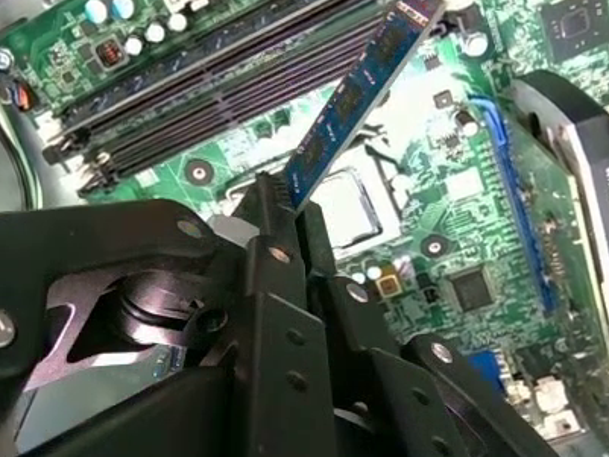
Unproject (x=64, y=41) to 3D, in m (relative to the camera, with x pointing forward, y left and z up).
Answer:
(0.215, 0.088, 0.069)

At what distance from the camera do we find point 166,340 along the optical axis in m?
0.113

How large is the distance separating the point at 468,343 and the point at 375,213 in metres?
0.091

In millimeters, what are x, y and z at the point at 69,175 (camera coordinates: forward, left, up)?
(253, 102, 23)

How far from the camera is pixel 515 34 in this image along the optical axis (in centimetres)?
22.5

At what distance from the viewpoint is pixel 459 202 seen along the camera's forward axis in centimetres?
25.9

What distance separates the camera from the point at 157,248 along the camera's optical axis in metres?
0.104

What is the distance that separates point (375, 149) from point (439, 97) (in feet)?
0.099

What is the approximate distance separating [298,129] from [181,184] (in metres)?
0.053

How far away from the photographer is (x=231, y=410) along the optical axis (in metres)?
0.080

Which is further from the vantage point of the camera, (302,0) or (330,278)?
(302,0)

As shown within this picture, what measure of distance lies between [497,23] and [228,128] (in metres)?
0.103

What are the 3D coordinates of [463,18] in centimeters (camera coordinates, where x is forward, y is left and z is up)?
(20.2, -5.0, 6.7)

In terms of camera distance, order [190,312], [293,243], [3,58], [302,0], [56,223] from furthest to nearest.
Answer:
[3,58], [302,0], [293,243], [190,312], [56,223]

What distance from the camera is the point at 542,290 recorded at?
0.889 ft

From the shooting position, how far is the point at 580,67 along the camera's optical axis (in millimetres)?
232

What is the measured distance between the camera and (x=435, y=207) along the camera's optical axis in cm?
25.9

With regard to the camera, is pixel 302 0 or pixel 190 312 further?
pixel 302 0

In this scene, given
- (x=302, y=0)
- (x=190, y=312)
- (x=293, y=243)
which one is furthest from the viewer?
(x=302, y=0)

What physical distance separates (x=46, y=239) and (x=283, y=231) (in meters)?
0.063

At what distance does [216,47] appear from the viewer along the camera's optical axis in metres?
0.204

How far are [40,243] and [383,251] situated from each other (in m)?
0.196

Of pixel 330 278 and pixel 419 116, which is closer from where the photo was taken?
pixel 330 278
